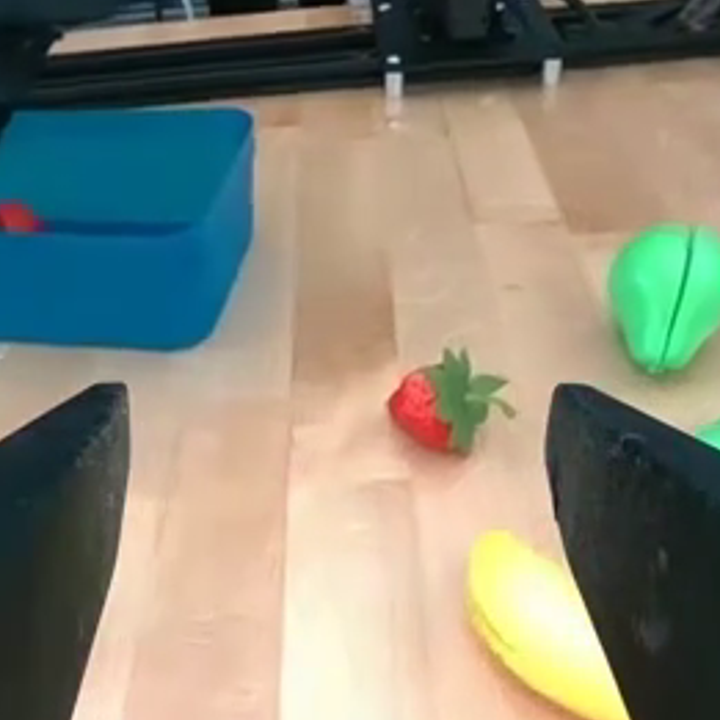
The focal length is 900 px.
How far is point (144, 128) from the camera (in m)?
0.482
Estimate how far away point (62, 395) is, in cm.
40.0
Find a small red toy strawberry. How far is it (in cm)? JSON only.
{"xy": [448, 395], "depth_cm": 33.3}
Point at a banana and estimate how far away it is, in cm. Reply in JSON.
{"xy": [525, 608], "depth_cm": 25.9}
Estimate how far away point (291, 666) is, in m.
0.279
